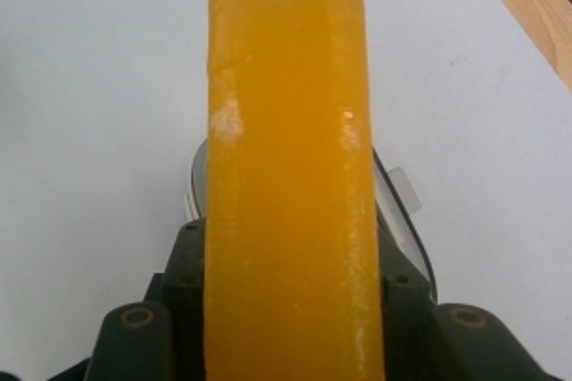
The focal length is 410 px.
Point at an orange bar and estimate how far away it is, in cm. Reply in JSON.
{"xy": [294, 313], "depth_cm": 6.9}
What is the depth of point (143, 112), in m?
0.248
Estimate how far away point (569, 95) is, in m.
0.250
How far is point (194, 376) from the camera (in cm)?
8.0
